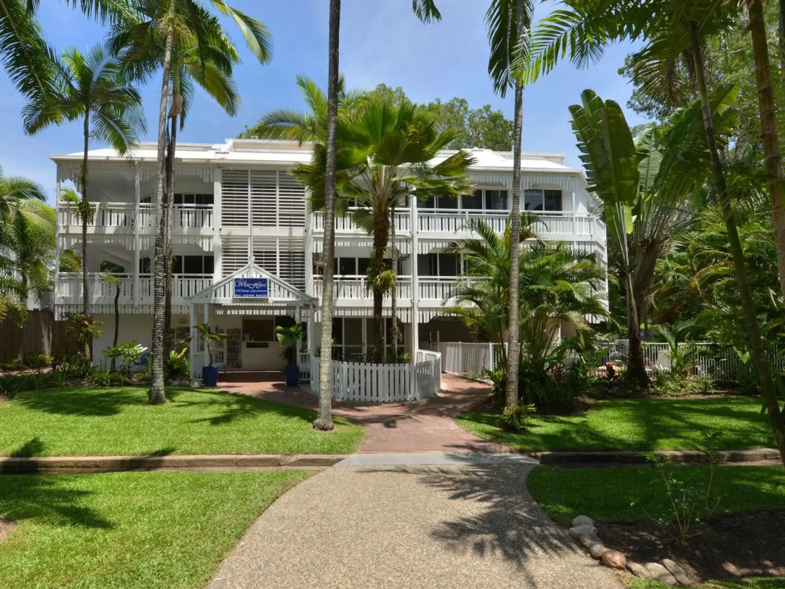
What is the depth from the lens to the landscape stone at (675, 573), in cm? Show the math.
Edge pixels: (665, 558), (689, 585)
Real span across the view ≈ 29.2 cm
Apparent span = √((689 - 665)² + (585 - 558)²) = 36 px
Focal length ≈ 500 px
Distance from the camera = focal length × real span / apparent span = 500 × 29.2 / 36 = 405.6 cm
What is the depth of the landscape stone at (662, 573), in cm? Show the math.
Edge pixels: (644, 563), (676, 583)
Real span across the view ≈ 30.4 cm
Apparent span = √((676 - 644)² + (583 - 563)²) = 38 px
Distance from the camera = focal length × real span / apparent span = 500 × 30.4 / 38 = 400.0 cm
